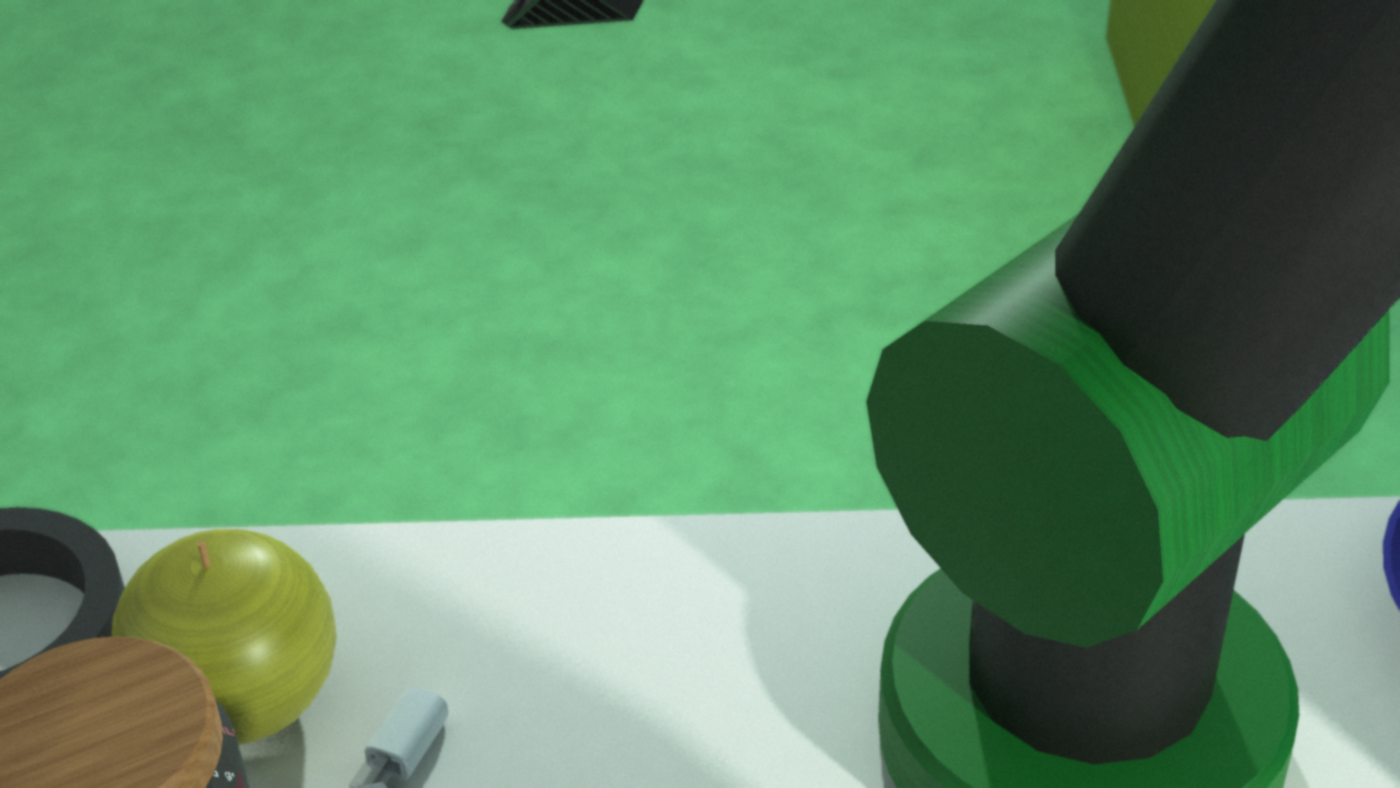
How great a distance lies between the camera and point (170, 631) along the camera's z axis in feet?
2.230

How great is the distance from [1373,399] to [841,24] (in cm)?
220.4

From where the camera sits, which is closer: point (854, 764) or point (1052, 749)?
point (1052, 749)

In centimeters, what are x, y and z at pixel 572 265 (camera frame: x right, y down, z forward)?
(-14.7, -14.8, 235.9)

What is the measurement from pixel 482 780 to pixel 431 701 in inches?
1.33

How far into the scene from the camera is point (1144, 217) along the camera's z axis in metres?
0.523

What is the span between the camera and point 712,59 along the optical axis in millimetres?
2699

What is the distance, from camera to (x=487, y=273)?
235.2 cm

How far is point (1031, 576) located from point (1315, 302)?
12.9 centimetres

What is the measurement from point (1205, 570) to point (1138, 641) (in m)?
0.031

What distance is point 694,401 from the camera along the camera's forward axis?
2169mm

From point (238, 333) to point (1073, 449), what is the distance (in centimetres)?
183.2

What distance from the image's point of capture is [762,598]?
0.772 metres

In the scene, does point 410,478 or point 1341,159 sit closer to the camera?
point 1341,159

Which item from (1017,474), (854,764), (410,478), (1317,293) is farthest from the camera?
(410,478)

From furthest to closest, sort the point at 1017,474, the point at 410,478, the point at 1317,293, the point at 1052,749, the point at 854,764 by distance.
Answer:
the point at 410,478 → the point at 854,764 → the point at 1052,749 → the point at 1017,474 → the point at 1317,293

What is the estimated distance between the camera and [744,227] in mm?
2408

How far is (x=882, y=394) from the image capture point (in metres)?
0.605

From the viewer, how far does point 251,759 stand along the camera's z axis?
719 millimetres

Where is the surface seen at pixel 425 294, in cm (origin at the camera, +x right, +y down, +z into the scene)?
(-31.2, -11.3, 232.5)

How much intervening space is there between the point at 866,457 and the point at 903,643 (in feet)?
4.571

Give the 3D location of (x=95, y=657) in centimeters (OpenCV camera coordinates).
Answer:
(-17.5, 7.6, 59.0)

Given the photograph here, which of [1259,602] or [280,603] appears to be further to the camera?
[1259,602]
